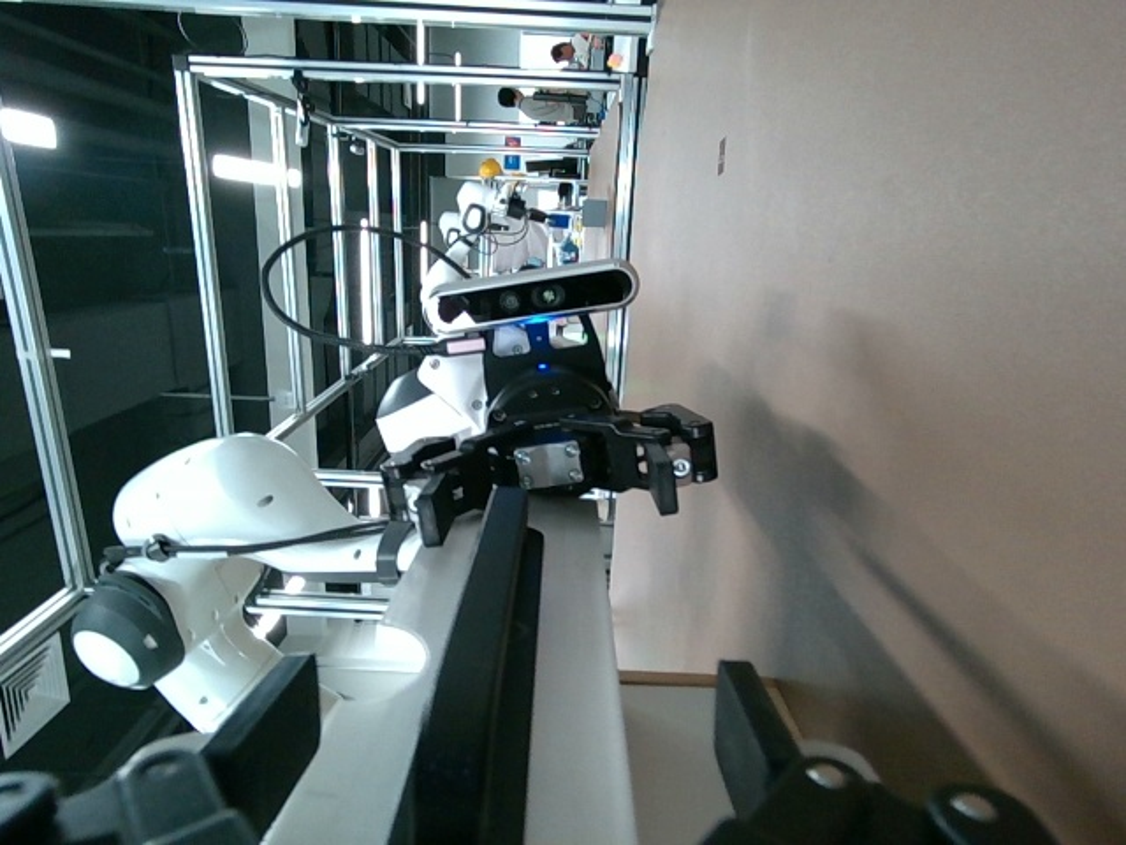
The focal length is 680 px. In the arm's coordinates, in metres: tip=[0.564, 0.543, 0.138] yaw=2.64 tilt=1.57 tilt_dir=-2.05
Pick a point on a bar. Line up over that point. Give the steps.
Bar: at (482, 687)
Spot straight below the gripper: (522, 673)
Error right in the picture ≈ 0.001 m
Error up in the picture ≈ -0.008 m
Picture right, in the arm's axes = (cos(yaw), sin(yaw)) = (cos(2.64), sin(2.64)) = (-0.877, 0.481)
Picture up, in the arm's axes = (-sin(yaw), cos(yaw)) = (-0.481, -0.877)
Move = error right · picture right + error up · picture up = 0.001 · (-0.877, 0.481) + (-0.008) · (-0.481, -0.877) = (0.003, 0.007) m
Goal = tip + move = (0.564, 0.543) + (0.003, 0.007) = (0.567, 0.550) m
Length of the move = √(0.003² + 0.007²) = 0.008 m
Lined up already (within 0.02 m)? 0.008 < 0.02, so yes
